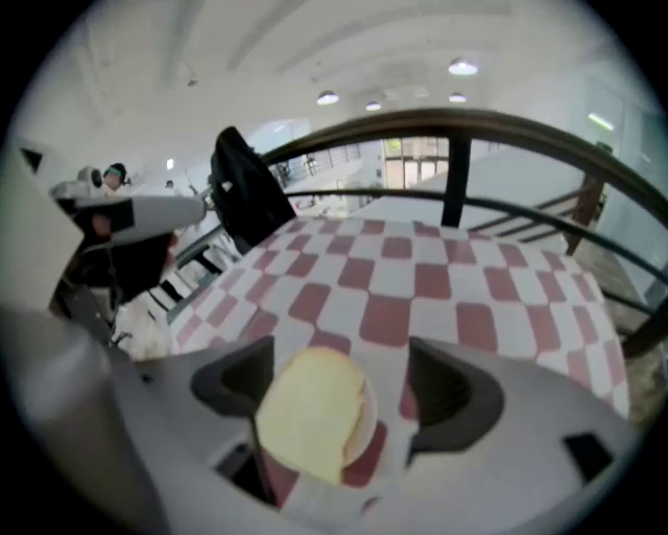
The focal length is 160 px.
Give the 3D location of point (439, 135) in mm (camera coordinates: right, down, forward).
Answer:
(250, -315, 279)

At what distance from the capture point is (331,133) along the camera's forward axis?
0.417 metres

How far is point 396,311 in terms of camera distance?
0.230 meters

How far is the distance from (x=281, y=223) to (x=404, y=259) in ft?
1.575

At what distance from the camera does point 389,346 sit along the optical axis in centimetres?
19.4

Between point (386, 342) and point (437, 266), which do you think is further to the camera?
point (437, 266)

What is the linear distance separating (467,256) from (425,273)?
110 millimetres

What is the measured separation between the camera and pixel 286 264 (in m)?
0.383

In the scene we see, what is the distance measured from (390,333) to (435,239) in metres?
0.252

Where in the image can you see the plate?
(365, 417)

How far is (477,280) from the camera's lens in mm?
227

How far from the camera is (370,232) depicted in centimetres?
40.8

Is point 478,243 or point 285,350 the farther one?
point 478,243

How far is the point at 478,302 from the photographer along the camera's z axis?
199 millimetres

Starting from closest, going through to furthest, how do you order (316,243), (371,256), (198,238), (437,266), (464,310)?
(464,310) → (437,266) → (371,256) → (316,243) → (198,238)

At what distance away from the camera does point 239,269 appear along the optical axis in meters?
0.421

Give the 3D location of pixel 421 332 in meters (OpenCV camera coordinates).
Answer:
(0.117, 0.096, 0.196)

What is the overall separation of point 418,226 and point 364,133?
0.305 m
